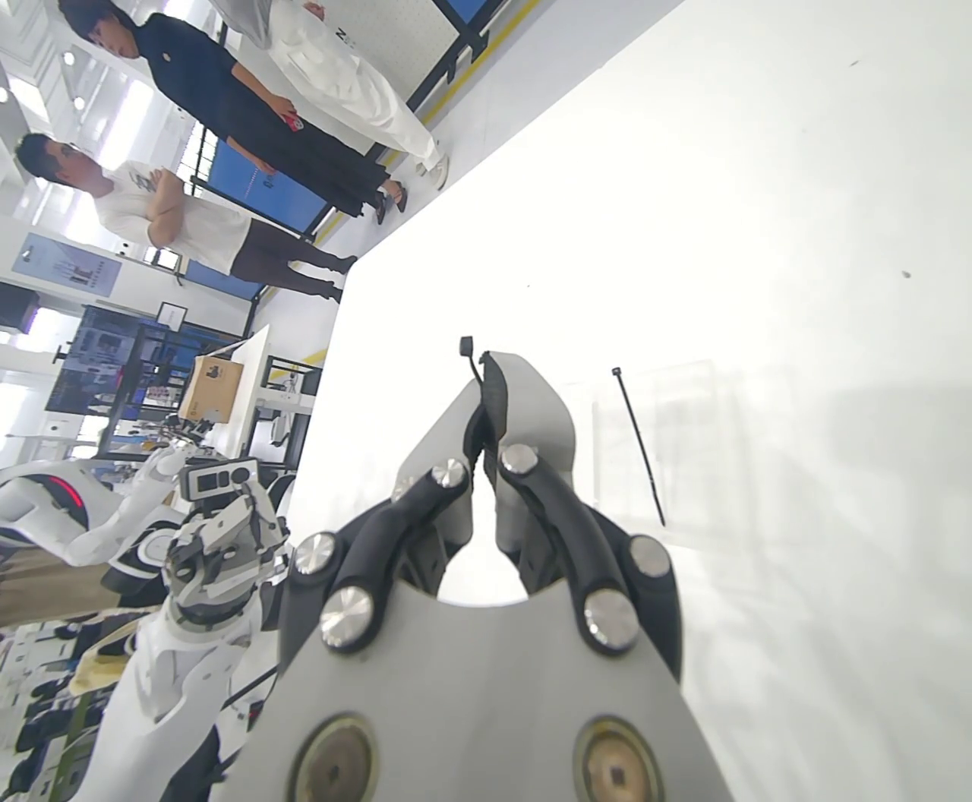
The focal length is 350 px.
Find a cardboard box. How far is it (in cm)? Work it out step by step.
Pixel: (210, 393)
Edges: (202, 419), (221, 358)
Size in the image = √((221 - 202)² + (419 - 358)²) = 64 px
True size ≈ 28.5 cm
Depth = focal length × true size / size in the image = 350 × 28.5 / 64 = 155.9 cm
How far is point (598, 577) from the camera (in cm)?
6.3
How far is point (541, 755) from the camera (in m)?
0.045
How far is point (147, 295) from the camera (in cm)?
359.0
